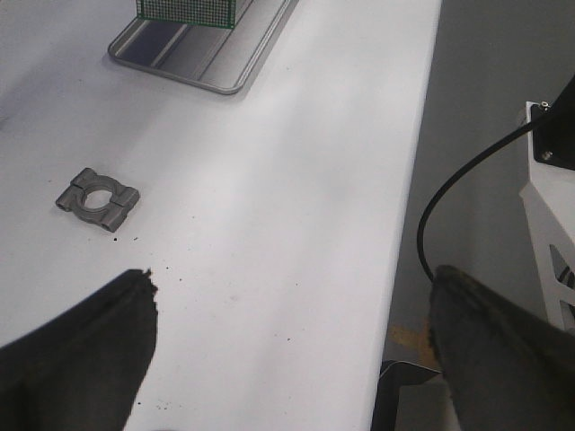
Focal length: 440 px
viewer distance to the surface at (443, 324) (inches) ... 4
the surface at (124, 322) distance from viewpoint (inches) ... 4
sensor-to-surface at (490, 216) distance (inches) ... 51
